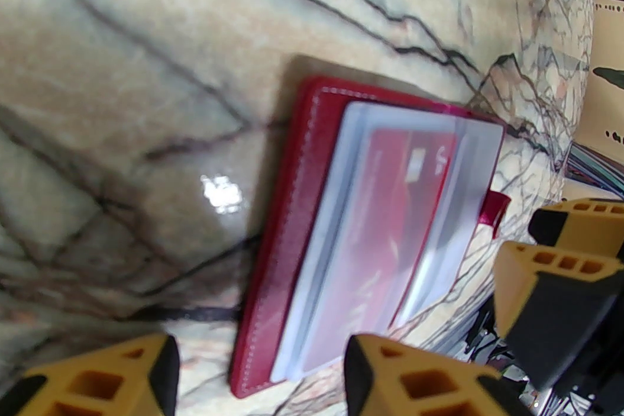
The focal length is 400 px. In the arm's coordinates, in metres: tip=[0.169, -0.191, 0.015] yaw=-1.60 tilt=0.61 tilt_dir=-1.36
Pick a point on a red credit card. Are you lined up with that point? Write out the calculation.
Red credit card: pixel (393, 200)
Where the gripper would land if lowered straight down: (217, 314)
Error right in the picture ≈ 0.057 m
Error up in the picture ≈ 0.023 m
Picture right, in the arm's axes = (cos(yaw), sin(yaw)) = (cos(-1.60), sin(-1.60)) = (-0.029, -1.000)
Picture up, in the arm's axes = (-sin(yaw), cos(yaw)) = (1.000, -0.029)
Move = error right × picture right + error up × picture up = 0.057 × (-0.029, -1.000) + 0.023 × (1.000, -0.029) = (0.021, -0.058) m
Target = tip + move = (0.169, -0.191) + (0.021, -0.058) = (0.190, -0.249) m
Length of the move = √(0.021² + (-0.058)²) = 0.062 m
Lined up (within 0.02 m)? 0.062 ≥ 0.02, so no
